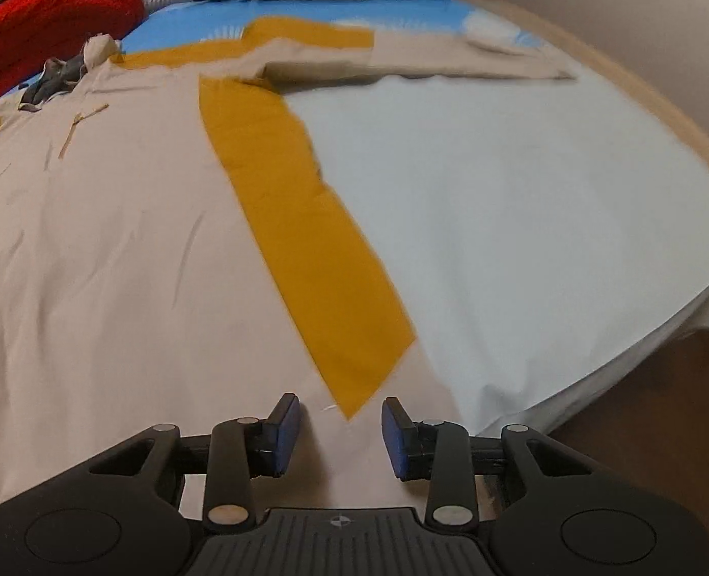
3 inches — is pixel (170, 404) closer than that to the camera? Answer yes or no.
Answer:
No.
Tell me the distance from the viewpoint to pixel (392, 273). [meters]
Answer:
0.231 meters.
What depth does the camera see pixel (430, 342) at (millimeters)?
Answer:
202 millimeters.
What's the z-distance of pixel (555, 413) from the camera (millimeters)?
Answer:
182 millimeters.
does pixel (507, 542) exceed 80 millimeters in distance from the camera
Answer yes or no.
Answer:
No.
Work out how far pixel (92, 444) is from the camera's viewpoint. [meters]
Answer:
0.163 meters.
